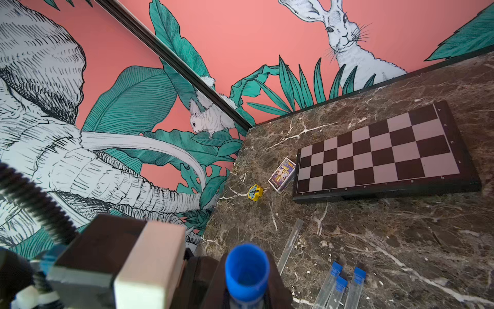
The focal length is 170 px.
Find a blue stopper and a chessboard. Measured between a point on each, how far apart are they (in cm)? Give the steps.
Blue stopper: pixel (342, 282), depth: about 28.4 cm
Chessboard: pixel (405, 156), depth: about 28.8 cm
Gap in the image plane: about 22.2 cm
Depth gap = 28.8 - 28.4 = 0.4 cm
Distance = sqrt(gap in the image plane^2 + depth gap^2) = sqrt(22.2^2 + 0.4^2) = 22.2 cm
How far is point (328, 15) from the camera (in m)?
0.38
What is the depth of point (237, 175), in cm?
72.9
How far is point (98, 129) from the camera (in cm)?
56.5
